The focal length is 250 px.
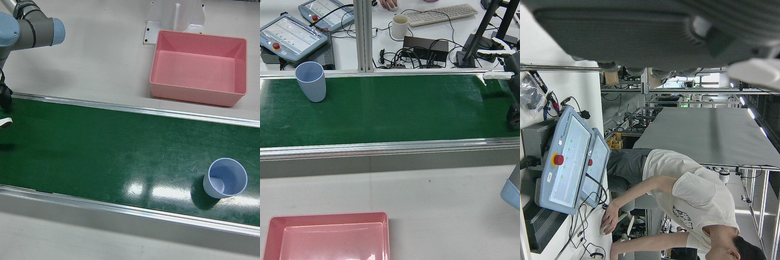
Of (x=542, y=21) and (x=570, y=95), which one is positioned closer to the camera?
(x=542, y=21)

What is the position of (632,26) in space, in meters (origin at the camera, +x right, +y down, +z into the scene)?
(-0.005, -0.033, 0.078)

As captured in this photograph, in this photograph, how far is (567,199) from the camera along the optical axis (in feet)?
2.48

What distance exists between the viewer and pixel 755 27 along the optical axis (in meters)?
0.07

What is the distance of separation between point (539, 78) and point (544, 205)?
377 millimetres

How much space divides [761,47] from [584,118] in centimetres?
97.9

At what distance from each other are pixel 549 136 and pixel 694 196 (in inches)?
28.40

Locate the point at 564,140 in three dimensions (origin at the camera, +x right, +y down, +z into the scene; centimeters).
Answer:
(-25.6, 3.2, 73.5)

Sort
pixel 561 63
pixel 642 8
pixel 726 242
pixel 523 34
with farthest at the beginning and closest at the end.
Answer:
pixel 726 242
pixel 561 63
pixel 523 34
pixel 642 8

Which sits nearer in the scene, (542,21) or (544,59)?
(542,21)

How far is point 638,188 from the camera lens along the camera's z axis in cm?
121.1

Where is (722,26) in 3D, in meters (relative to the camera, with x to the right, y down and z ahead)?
(0.020, -0.029, 0.071)

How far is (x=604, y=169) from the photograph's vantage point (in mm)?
1125

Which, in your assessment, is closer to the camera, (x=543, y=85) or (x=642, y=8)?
(x=642, y=8)

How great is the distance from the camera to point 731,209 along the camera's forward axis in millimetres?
1173

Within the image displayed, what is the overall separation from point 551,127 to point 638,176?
2.516 ft

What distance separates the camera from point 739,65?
0.09m

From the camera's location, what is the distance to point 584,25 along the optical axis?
0.263ft

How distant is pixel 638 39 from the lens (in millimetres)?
84

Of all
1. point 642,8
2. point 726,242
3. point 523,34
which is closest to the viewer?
point 642,8

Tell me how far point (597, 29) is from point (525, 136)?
68.6 centimetres

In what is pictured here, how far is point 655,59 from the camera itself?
96 mm
